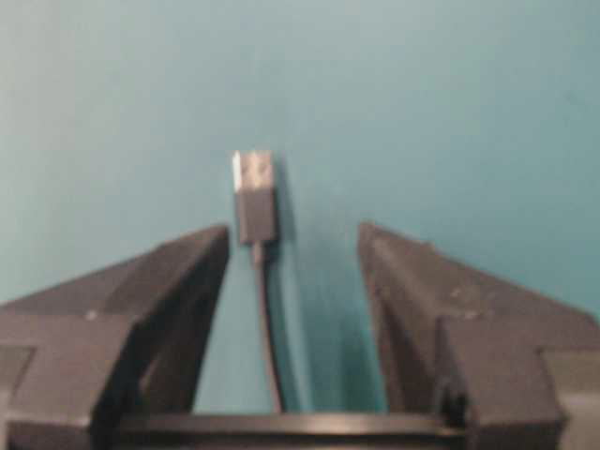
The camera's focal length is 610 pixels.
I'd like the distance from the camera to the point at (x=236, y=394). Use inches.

about 6.9 in

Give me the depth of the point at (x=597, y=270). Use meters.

about 0.170 m

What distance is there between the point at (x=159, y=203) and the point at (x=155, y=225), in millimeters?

about 7 mm

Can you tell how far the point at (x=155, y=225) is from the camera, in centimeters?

about 18.8 cm

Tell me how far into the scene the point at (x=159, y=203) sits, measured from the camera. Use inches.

about 7.5 in

